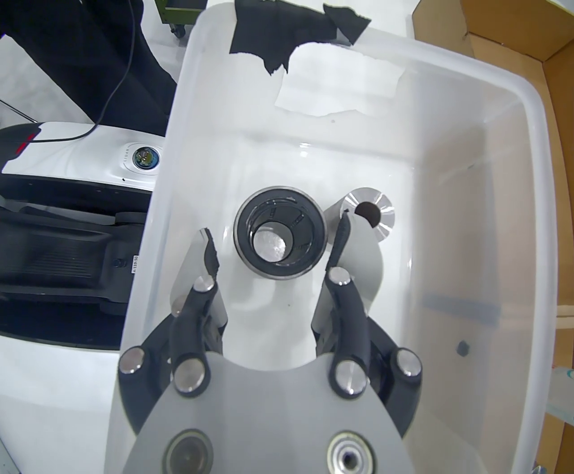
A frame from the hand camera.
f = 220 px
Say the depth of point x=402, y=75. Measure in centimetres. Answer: 11.6 cm
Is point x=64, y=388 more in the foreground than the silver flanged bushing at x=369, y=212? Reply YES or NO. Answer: NO
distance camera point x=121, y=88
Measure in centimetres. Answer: 51.9 cm
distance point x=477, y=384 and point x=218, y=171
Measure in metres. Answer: 0.241 m
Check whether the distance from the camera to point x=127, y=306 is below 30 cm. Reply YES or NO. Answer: NO
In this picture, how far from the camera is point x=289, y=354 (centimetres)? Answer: 17.4 cm
